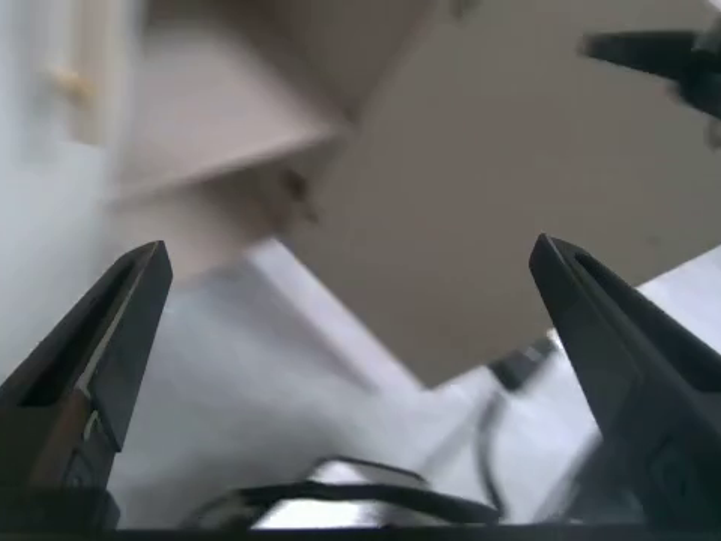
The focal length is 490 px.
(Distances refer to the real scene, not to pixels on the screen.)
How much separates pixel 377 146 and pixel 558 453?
1011mm

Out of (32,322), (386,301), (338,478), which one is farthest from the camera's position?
(386,301)

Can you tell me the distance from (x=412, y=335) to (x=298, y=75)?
0.481m

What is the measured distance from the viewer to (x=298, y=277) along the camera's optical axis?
1.079 m

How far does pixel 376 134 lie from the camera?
716 millimetres

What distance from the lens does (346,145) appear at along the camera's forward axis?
0.759 meters

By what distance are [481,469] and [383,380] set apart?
0.316 m

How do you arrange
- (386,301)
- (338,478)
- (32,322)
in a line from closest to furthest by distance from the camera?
(32,322)
(338,478)
(386,301)

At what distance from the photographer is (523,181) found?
62.4 cm

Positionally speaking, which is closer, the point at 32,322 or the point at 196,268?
the point at 32,322

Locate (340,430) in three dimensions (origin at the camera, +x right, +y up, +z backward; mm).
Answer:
(-42, -316, -966)

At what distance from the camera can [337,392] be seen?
1001 mm

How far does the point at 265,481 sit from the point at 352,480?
26.2 centimetres

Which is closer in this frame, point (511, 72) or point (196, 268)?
point (511, 72)

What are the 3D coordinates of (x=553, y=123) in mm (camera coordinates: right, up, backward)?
(212, 163, -564)

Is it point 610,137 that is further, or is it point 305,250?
point 305,250

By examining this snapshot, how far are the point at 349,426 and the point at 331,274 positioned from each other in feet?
1.021

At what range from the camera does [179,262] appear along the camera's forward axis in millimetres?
808

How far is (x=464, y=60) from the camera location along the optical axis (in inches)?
23.10

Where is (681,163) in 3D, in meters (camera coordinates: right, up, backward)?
(0.311, 0.105, -0.504)

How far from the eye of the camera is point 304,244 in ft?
3.052

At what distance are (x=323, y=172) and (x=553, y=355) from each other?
98.4cm

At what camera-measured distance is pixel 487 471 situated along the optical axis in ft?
3.775
